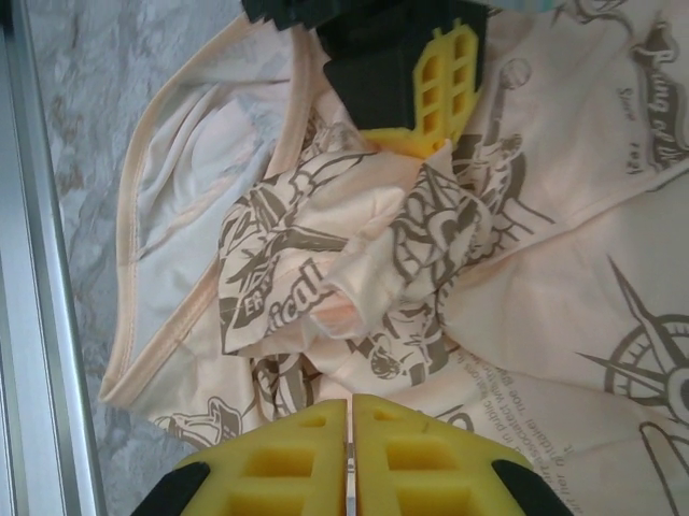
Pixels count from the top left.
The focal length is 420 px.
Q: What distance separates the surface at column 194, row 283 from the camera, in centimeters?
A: 23.8
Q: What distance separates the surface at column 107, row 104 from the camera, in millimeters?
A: 269
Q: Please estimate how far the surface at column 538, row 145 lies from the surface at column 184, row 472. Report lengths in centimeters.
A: 20.8
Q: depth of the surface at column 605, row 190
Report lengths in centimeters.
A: 20.2
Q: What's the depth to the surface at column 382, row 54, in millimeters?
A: 163
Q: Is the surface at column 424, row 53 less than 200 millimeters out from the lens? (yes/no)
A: Yes
